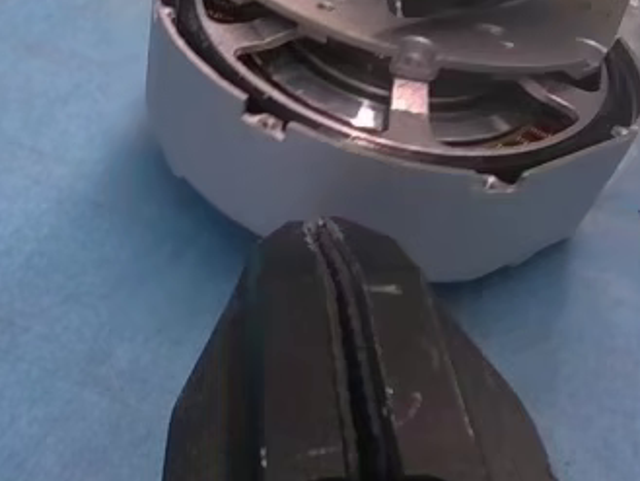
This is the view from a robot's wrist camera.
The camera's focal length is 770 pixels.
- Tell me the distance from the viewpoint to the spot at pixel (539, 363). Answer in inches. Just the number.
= 5.3
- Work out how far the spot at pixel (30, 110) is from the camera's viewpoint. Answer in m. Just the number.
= 0.169
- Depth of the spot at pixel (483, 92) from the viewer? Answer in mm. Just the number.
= 129
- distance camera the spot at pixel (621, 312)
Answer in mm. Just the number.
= 144
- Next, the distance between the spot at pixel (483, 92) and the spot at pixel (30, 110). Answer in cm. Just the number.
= 10.2
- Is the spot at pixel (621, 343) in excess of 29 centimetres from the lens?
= no
